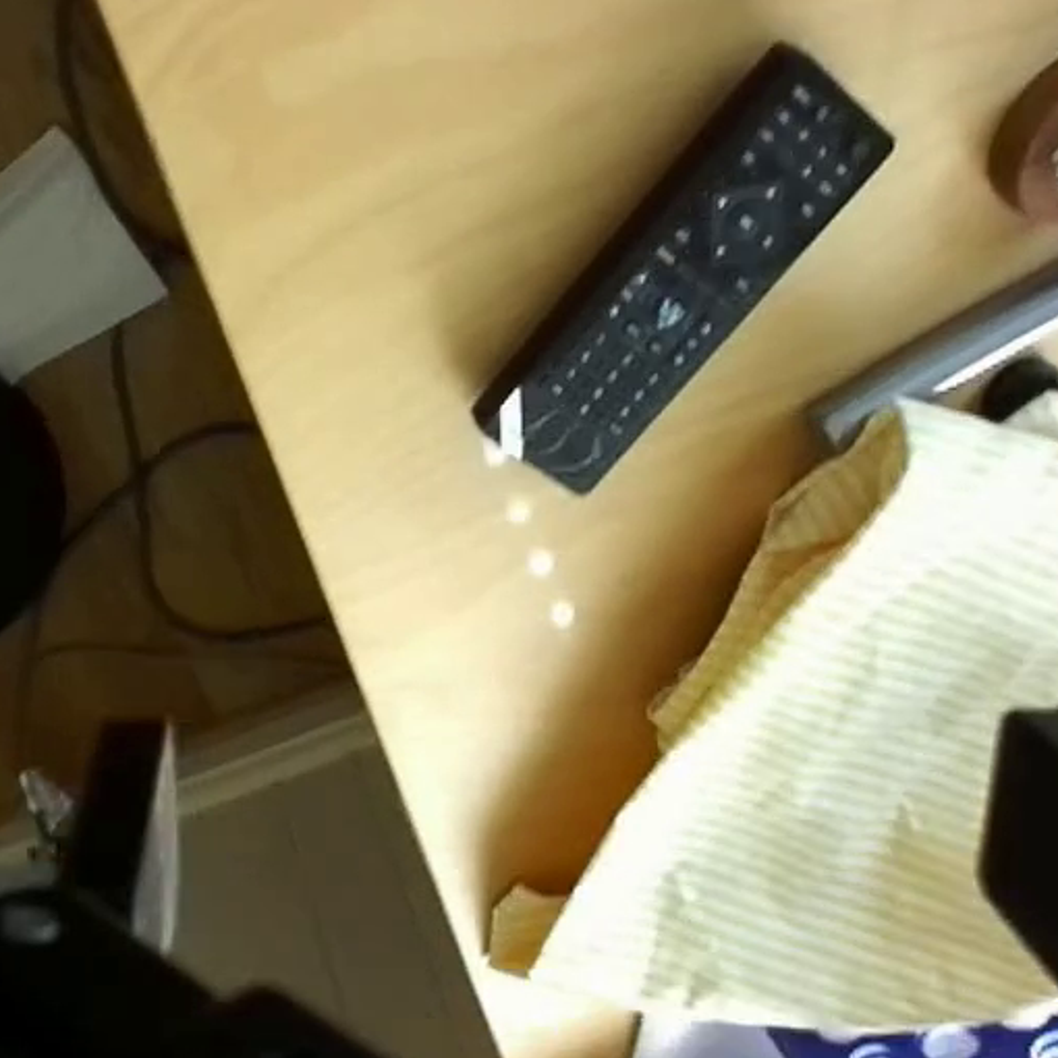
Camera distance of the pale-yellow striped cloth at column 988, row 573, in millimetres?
Roughly 630 mm from the viewpoint.
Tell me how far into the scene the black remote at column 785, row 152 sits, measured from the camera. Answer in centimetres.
49.7 cm, roughly.
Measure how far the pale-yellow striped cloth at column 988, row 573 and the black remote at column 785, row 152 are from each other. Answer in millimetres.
Close to 229 mm.
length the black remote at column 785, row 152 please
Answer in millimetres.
158 mm.
